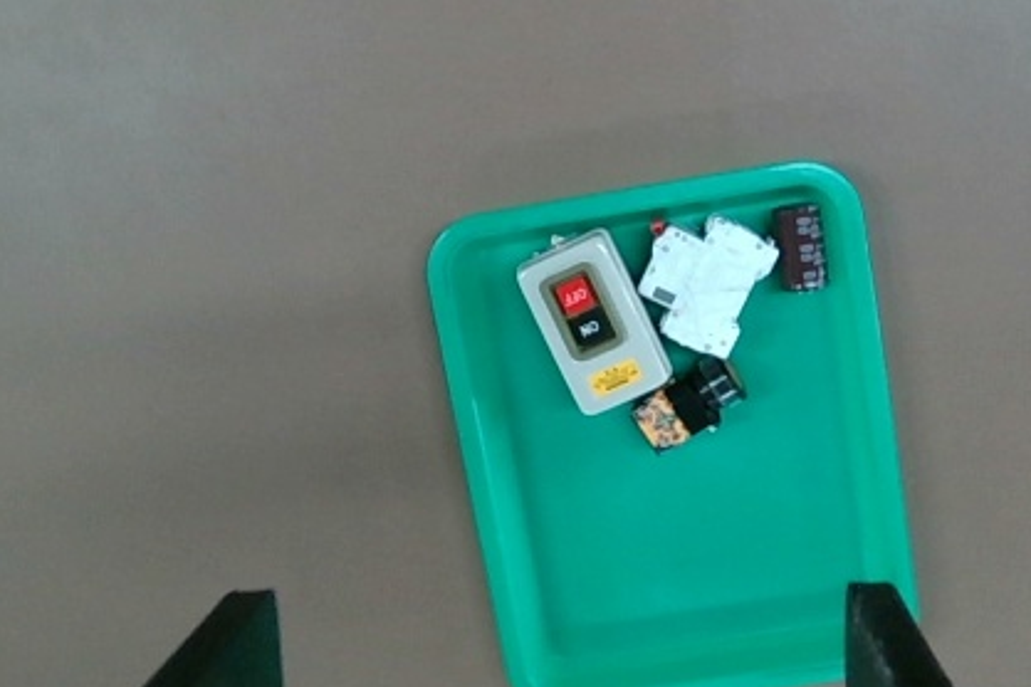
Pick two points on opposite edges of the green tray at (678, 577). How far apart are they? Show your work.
True span ≈ 26.4 cm
Edges: (468, 477), (888, 408)
Apparent span = √((888 − 468)² + (477 − 408)²) = 426 px
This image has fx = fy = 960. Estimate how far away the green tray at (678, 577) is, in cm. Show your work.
Distance = focal length × true span / apparent span = 960 × 26.4 / 426 = 59.5 cm
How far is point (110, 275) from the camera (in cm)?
61.3
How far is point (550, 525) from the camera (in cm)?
62.6
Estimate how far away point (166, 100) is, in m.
0.596
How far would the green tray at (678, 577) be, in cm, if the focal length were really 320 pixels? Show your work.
Distance = focal length × true span / apparent span = 320 × 26.4 / 426 = 19.8 cm
